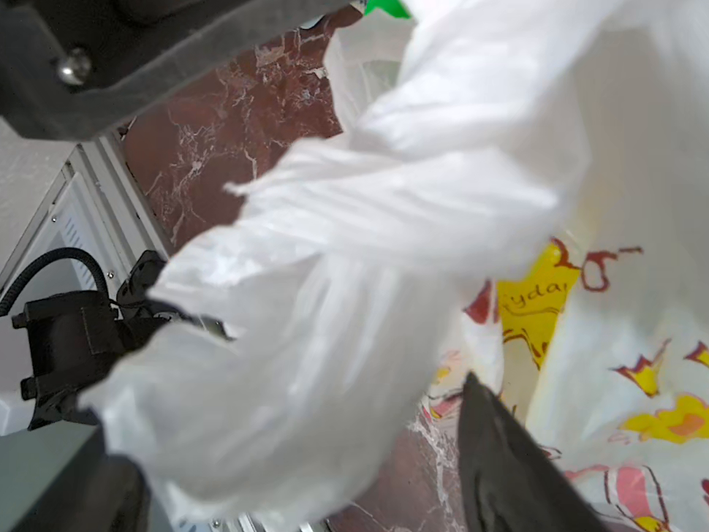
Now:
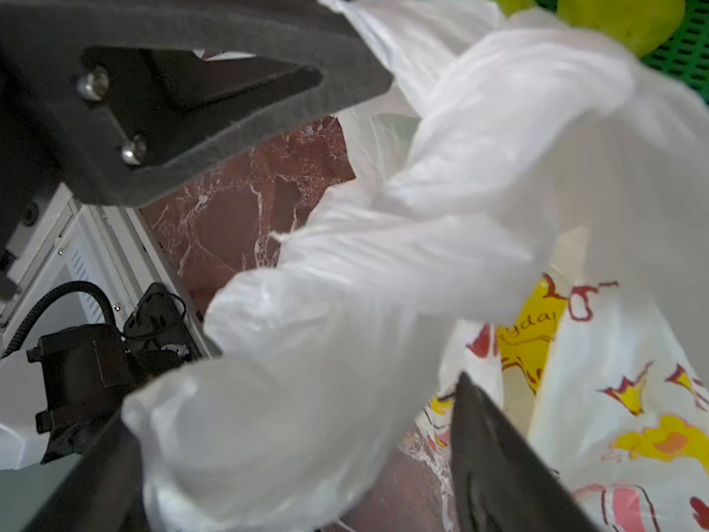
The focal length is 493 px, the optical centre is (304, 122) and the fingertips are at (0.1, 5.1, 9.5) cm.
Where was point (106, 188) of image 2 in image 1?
[43, 115]
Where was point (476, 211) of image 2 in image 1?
[483, 144]
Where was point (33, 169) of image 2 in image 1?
out of view
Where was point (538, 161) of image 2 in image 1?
[567, 71]
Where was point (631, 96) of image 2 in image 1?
out of view
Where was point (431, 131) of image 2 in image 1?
[426, 43]
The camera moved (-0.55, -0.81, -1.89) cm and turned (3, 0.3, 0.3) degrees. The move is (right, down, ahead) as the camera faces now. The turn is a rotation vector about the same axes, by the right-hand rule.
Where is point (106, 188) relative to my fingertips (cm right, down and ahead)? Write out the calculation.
Same point in image 1: (43, 115)
Lens distortion: small
With the camera's turn undone = (43, 115) rotated by (-3, -0.3, -0.3) degrees = (40, 142)
Disparity in x = 40 - 106 = -66 px
Pixels from centre = 40 - 304 = -264 px
Depth = (focal length · move right - pixels from centre · move ahead) / disparity = (493 · (-0.55) - (-264) · (-1.89)) / (-66) = (-271.15 - 498.96) / (-66) = -770.11 / (-66) = 11.7 cm
Right of the camera = (x - centre x) · depth / focal length = (106 - 304) · 11.7 / 493 = -4.7 cm
Down from the camera = (y - centre y) · depth / focal length = (188 - 122) · 11.7 / 493 = 1.6 cm
From the fingertips = (right, down, depth) - fingertips = (-4.7, 1.6, 11.7) - (0.1, 5.1, 9.5) = (-4.8, -3.5, 2.2) cm
Would the fingertips close on that exact spot? no
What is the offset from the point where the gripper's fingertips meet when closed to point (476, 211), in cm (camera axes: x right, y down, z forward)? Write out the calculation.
Same point in image 1: (483, 144)
Lens distortion: small, but non-square pixels can throw off triangulation
Estimated depth ≈ 7.8 cm
Right of the camera = (x - centre x) · depth / focal length = (476 - 304) · 7.8 / 493 = 2.7 cm
Down from the camera = (y - centre y) · depth / focal length = (211 - 122) · 7.8 / 493 = 1.4 cm
From the fingertips = (right, down, depth) - fingertips = (2.7, 1.4, 7.8) - (0.1, 5.1, 9.5) = (2.6, -3.7, -1.7) cm
Would the fingertips close on that exact spot? no
